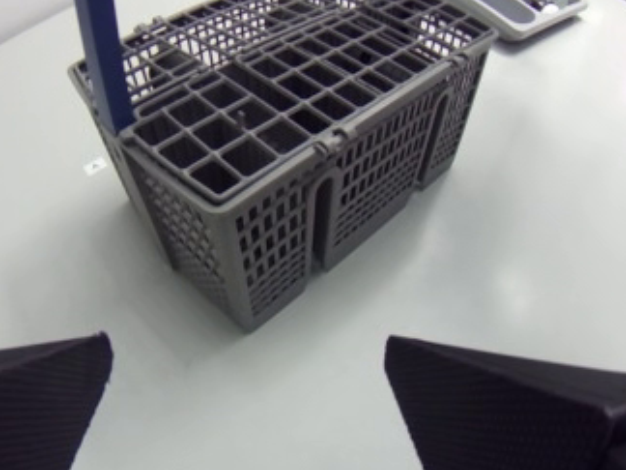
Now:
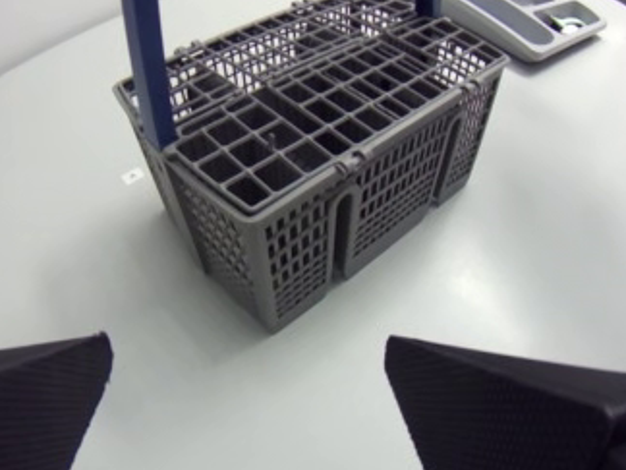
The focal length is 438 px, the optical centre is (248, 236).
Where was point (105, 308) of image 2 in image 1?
[68, 309]
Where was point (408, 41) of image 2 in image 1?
[389, 13]
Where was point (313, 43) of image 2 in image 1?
[286, 16]
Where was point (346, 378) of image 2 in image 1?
[330, 378]
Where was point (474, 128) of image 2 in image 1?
[460, 106]
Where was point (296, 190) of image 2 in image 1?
[270, 174]
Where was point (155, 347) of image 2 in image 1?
[122, 350]
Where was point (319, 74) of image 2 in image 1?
[293, 47]
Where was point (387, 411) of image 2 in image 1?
[375, 412]
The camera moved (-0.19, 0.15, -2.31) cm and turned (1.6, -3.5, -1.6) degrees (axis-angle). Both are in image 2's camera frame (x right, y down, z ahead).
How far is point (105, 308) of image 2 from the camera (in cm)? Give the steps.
In image 1: (68, 309)
Lens distortion: too large to triangulate
Depth ≈ 29.7 cm
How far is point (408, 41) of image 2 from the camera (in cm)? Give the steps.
In image 1: (389, 13)
Lens distortion: too large to triangulate
Depth ≈ 25.6 cm
